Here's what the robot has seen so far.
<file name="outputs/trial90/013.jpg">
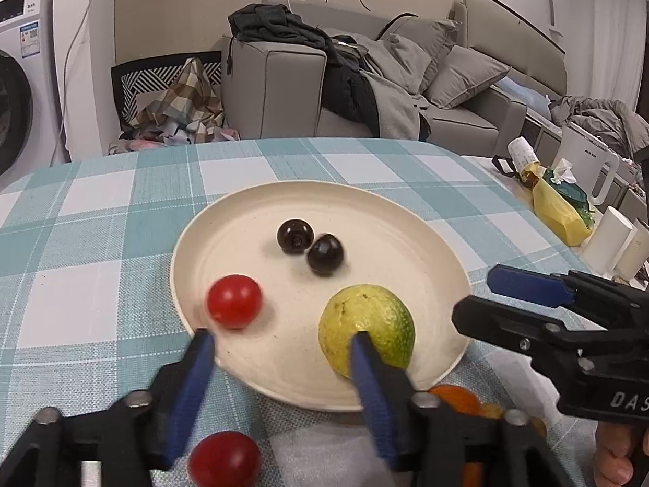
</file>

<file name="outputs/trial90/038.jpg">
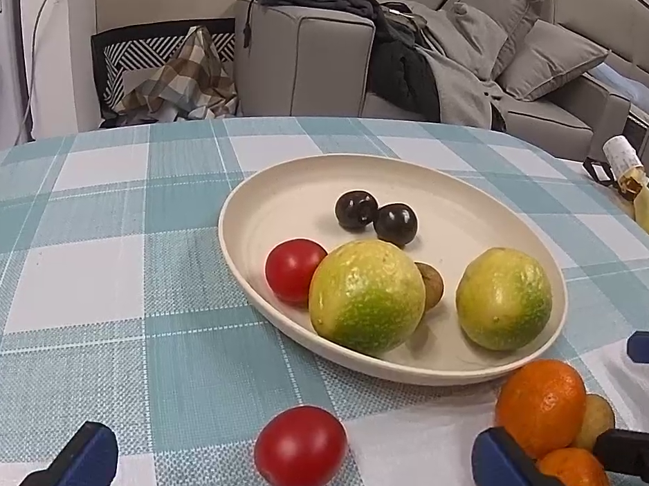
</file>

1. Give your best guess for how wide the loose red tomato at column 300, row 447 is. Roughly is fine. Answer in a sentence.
It's about 0.03 m across.
